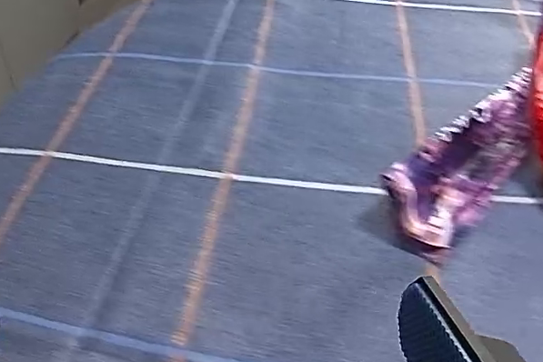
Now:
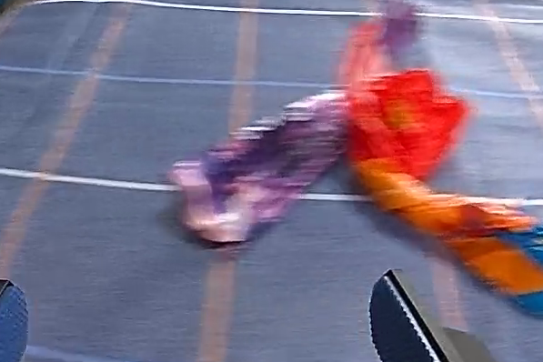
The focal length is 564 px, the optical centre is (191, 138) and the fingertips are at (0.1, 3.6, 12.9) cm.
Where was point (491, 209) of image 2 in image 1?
out of view
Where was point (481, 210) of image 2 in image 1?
out of view
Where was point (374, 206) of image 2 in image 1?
out of view
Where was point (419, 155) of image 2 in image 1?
out of view
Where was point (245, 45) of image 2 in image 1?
[404, 40]
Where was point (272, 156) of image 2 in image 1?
[464, 158]
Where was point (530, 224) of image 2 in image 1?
out of view
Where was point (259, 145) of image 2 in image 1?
[452, 147]
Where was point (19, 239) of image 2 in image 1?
[212, 246]
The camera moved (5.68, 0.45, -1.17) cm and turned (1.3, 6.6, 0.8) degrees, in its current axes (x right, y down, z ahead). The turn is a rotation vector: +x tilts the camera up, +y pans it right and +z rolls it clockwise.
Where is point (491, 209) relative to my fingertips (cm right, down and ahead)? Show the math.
In image 1: out of view, so can't triangulate
Estimated depth ≈ 19.5 cm
Right of the camera ≈ 11.6 cm
Down from the camera ≈ 2.8 cm
From the fingertips = (right, down, depth) - fingertips = (11.6, 2.8, 19.5) - (0.1, 3.6, 12.9) = (11.5, -0.8, 6.6) cm
Is that point where the fingertips would close? no
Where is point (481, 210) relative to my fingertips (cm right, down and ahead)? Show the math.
In image 1: out of view, so can't triangulate
Estimated depth ≈ 19.7 cm
Right of the camera ≈ 11.3 cm
Down from the camera ≈ 2.8 cm
From the fingertips = (right, down, depth) - fingertips = (11.3, 2.8, 19.7) - (0.1, 3.6, 12.9) = (11.2, -0.8, 6.8) cm
Is that point where the fingertips would close? no
